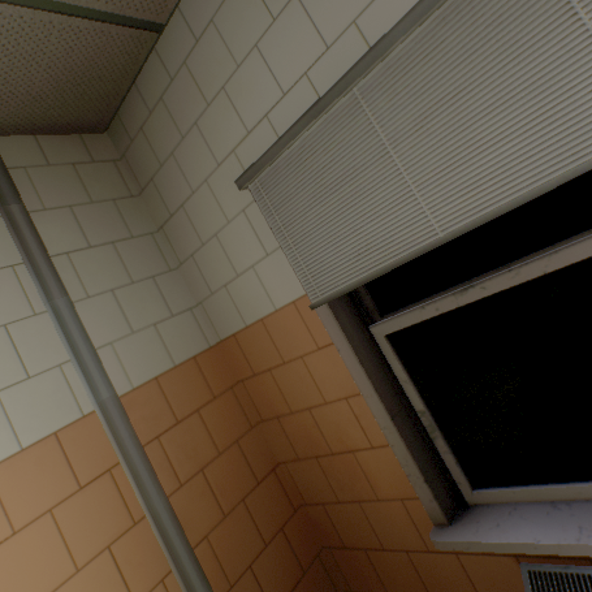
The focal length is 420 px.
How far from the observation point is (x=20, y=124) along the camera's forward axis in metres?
1.97

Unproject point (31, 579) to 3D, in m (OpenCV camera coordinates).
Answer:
(-0.95, 1.01, 1.52)

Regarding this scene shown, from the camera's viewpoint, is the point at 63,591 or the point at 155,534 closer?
the point at 63,591

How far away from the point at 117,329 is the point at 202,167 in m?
0.92

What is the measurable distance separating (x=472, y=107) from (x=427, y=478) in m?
1.45

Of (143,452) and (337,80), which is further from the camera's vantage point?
(143,452)

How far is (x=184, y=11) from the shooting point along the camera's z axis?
180cm

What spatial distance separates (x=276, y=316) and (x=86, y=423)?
0.96 m

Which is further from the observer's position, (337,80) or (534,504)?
(534,504)

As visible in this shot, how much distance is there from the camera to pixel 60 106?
1994mm

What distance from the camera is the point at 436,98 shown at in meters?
1.26

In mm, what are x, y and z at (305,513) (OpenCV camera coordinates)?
(41, 1188, 2403)

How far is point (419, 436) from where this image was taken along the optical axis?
1893 millimetres

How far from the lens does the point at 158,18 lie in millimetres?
1800

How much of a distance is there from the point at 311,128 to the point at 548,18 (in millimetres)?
765

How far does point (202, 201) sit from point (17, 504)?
149 cm

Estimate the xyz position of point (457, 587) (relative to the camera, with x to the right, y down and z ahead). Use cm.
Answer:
(69, 124, 193)

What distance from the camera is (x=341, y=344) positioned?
1.85 metres

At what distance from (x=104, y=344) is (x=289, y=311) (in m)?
0.90

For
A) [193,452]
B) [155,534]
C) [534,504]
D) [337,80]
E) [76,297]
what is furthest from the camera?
[193,452]

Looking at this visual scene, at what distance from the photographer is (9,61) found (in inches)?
63.2

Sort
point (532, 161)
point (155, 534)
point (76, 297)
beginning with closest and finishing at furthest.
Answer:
point (532, 161) < point (155, 534) < point (76, 297)

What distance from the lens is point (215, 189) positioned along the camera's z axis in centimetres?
203
